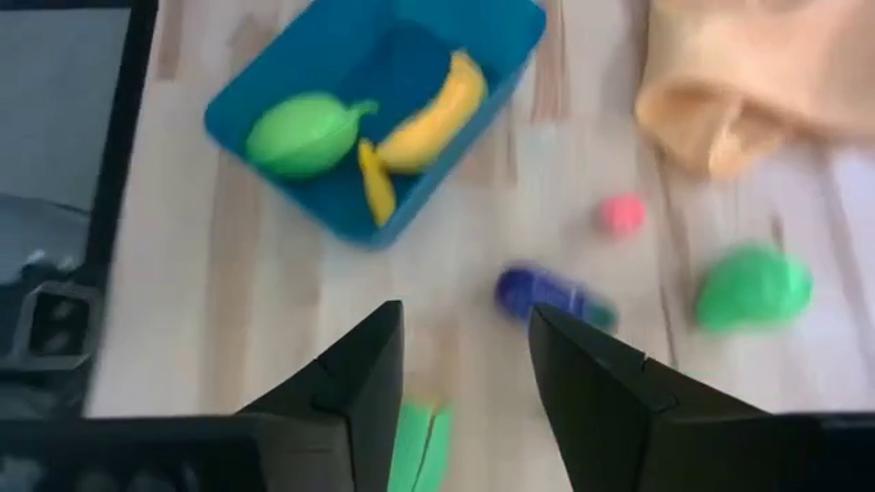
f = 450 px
What's the z-distance of the green fruit located at (x=304, y=133) from the camera?
A: 41 mm
B: 142 mm
C: 76 mm
D: 266 mm
D
What's the z-distance of the yellow banana located at (x=431, y=112) from the camera?
A: 810 mm
B: 482 mm
C: 1361 mm
D: 286 mm
D
How much is the width of the green fruit located at (x=304, y=133)?
A: 32 mm
B: 64 mm
C: 16 mm
B
How far is the green fruit located at (x=304, y=133) away from the yellow banana located at (x=431, y=112)?
A: 39 mm
B: 81 mm
C: 9 mm
D: 19 mm
B
